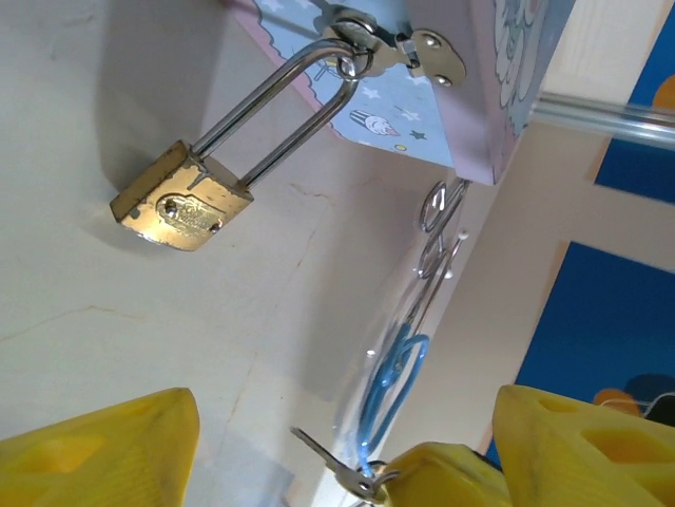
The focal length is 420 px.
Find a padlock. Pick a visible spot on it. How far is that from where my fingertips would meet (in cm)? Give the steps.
Where the fingertips would meet: pixel (345, 407), depth ≈ 9.4 cm
Padlock: pixel (186, 195), depth ≈ 10.6 cm
Forward = object depth - fingertip depth = 10.6 - 9.4 = 1.2 cm
Right of the fingertips ≈ -4.0 cm
Down from the fingertips ≈ -4.9 cm
Total distance = sqrt(forward^2 + right^2 + down^2) = sqrt(1.2^2 + (-4.0)^2 + (-4.9)^2) = 6.4 cm
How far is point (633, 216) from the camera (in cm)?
66.5
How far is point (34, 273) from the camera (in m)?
0.099
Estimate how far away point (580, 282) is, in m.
0.651
